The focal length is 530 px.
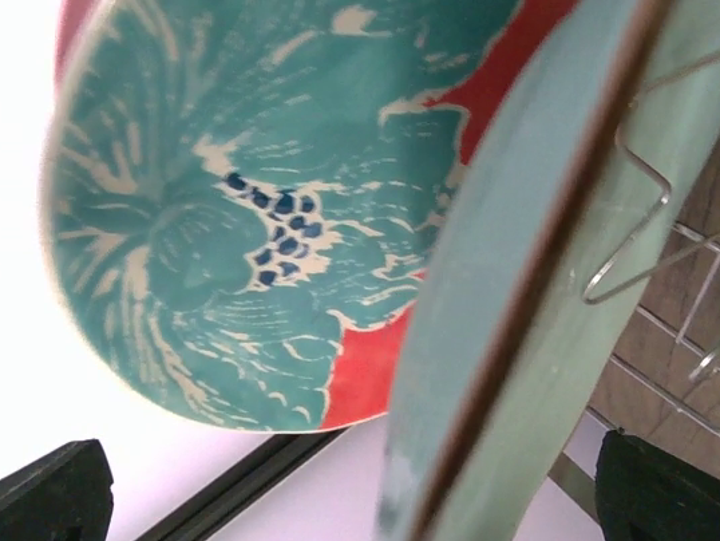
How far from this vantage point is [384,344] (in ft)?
0.719

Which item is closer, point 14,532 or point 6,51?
point 14,532

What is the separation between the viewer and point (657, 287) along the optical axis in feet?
0.889

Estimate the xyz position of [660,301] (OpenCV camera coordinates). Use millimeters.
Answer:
(157, 16, 275)

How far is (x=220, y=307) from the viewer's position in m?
0.165

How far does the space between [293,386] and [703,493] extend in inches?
6.10

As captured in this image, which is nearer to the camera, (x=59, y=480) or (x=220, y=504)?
(x=59, y=480)

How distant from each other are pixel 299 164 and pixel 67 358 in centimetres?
27.1

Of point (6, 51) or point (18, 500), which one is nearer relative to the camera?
point (18, 500)

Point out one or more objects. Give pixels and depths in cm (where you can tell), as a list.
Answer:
- pale green plate (531, 259)
- floral plate (250, 206): 14.9 cm

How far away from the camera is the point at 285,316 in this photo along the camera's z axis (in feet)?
0.608

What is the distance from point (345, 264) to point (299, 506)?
362mm

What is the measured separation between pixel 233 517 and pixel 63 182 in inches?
17.26

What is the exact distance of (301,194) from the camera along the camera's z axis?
15.4cm

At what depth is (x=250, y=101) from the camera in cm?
12.5

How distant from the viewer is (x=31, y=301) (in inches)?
12.02

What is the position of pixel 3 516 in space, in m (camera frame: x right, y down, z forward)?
(-0.046, 0.032, 0.065)

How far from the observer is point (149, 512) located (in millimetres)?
447
